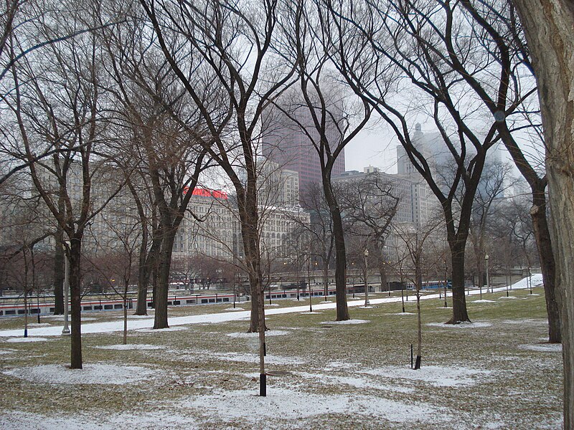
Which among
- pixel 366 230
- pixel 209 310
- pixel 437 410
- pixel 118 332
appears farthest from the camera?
pixel 366 230

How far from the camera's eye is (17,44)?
10094 millimetres

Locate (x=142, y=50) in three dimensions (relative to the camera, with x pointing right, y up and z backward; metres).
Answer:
(-4.96, 5.65, -18.08)

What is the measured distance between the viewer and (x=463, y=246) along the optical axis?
21.3 metres

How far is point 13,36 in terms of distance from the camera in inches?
389

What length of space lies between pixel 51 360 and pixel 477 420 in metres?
10.1

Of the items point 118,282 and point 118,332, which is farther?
point 118,282

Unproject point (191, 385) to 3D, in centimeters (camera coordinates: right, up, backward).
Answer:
(-176, -315, -974)

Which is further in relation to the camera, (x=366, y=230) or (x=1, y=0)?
(x=366, y=230)

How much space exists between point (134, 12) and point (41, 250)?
107ft

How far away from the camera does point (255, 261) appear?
11445 millimetres

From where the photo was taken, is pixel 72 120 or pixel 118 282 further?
pixel 118 282

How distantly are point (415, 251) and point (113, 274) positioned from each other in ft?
113

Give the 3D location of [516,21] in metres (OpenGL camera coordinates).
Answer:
(5.85, 4.94, -13.41)

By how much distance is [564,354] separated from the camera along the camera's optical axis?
193 inches

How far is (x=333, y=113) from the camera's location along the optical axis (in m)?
24.6

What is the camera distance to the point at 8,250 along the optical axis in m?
34.7

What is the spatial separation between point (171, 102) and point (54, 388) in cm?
1403

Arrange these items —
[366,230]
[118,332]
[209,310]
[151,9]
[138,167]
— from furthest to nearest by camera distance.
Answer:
[366,230] → [209,310] → [118,332] → [151,9] → [138,167]

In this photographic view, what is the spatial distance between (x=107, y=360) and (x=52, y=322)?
1540 centimetres

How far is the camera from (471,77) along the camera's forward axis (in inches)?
594

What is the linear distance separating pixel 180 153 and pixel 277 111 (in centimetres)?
1509

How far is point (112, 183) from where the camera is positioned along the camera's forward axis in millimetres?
10555
